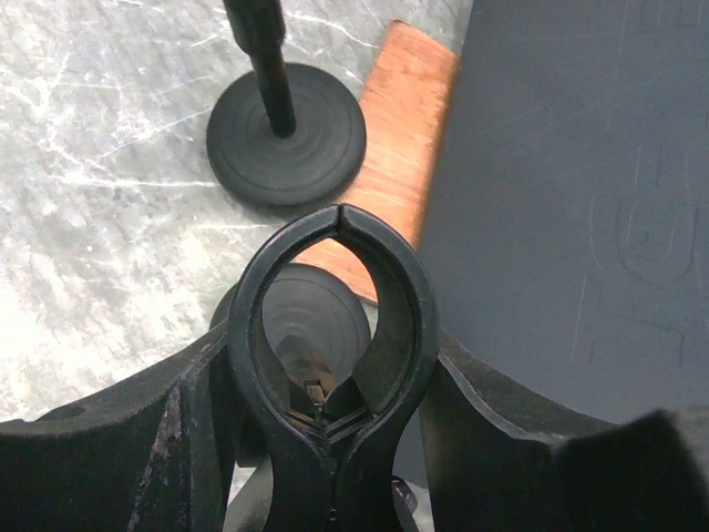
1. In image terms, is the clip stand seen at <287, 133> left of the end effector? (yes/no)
Yes
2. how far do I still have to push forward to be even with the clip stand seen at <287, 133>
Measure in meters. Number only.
0.189
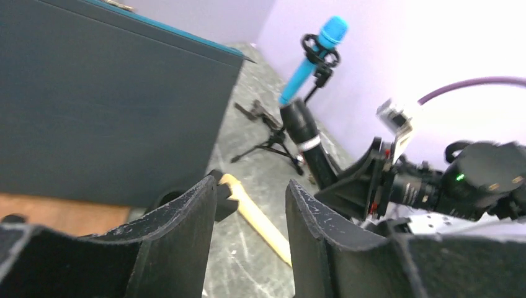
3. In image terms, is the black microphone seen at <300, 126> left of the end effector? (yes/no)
No
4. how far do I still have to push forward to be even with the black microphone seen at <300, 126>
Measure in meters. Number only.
0.189
